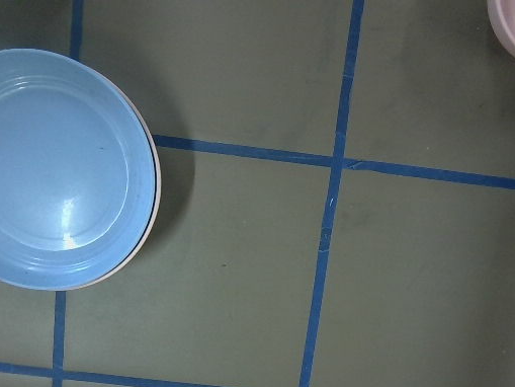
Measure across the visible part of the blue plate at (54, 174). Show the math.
Physical size ≈ 20.0 cm
Opposite edges: (53, 53), (53, 289)
Size in the image = 289 − 53 = 236 px
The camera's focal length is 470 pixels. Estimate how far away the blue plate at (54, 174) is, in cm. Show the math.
Distance = focal length × physical size / size in the image = 470 × 20.0 / 236 = 39.8 cm
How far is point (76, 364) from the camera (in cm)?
46.5
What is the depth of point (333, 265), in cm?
45.1
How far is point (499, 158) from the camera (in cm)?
43.8
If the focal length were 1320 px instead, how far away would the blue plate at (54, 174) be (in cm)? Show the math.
Distance = focal length × physical size / size in the image = 1320 × 20.0 / 236 = 111.9 cm
